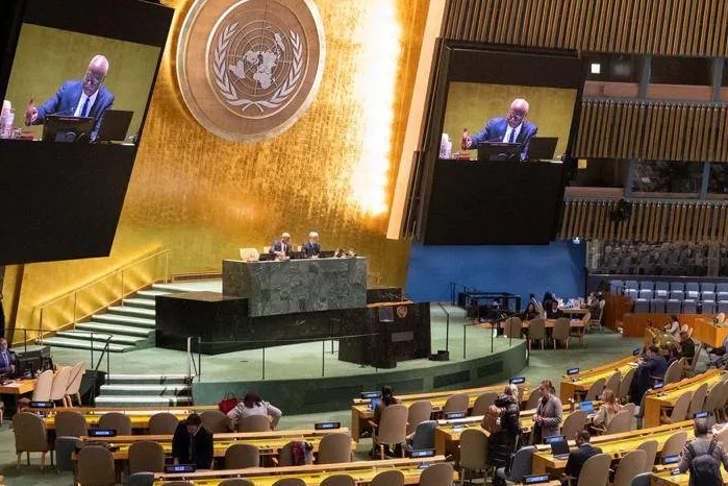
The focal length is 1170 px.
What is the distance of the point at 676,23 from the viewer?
1001 inches

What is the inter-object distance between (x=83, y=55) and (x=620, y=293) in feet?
48.6

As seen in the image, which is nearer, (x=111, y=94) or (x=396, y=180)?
(x=111, y=94)

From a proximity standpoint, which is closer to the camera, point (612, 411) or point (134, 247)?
point (612, 411)

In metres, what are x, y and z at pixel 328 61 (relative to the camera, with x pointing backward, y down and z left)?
(-23.74, -3.59, 0.65)

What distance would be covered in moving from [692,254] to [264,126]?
39.3ft

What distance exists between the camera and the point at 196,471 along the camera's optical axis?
10.9 m

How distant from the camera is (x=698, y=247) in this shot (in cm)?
2885

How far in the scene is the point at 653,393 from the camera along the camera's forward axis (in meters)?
15.5

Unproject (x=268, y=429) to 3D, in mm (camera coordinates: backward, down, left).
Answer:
(-13717, 2159, 1090)

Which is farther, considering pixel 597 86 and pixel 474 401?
pixel 597 86

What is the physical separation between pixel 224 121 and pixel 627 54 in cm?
983

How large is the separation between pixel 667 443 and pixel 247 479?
14.6 feet

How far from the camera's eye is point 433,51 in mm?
24575

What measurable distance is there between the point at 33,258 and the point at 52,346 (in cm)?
176

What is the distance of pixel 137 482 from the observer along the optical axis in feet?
34.9

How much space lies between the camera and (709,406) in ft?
51.7

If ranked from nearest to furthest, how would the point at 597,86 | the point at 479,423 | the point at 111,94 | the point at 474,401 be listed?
the point at 479,423 → the point at 474,401 → the point at 111,94 → the point at 597,86

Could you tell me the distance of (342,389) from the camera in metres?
17.4

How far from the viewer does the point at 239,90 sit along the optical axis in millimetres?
22391

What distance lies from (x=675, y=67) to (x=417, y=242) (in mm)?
7890

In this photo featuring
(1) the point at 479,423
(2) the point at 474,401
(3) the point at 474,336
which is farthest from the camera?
(3) the point at 474,336

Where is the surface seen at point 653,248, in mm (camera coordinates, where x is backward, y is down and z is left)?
(-28722, 131, -7237)
